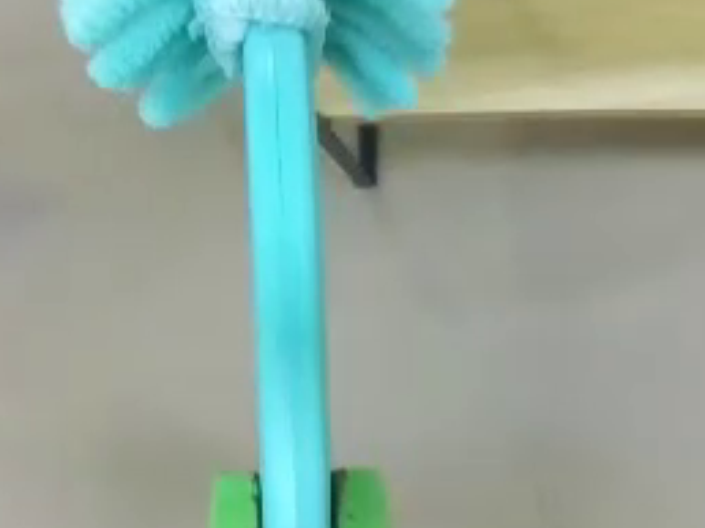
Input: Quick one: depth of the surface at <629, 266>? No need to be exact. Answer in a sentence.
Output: The distance from the camera to the surface at <629, 266> is 57 centimetres.
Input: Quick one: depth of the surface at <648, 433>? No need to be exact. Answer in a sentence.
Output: The distance from the camera to the surface at <648, 433> is 56 centimetres.
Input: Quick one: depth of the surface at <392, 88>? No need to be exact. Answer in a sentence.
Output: The distance from the camera to the surface at <392, 88> is 15 centimetres.
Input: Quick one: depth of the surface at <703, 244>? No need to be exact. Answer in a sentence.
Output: The distance from the camera to the surface at <703, 244> is 57 centimetres.
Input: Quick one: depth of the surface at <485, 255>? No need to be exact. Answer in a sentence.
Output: The distance from the camera to the surface at <485, 255> is 59 centimetres.
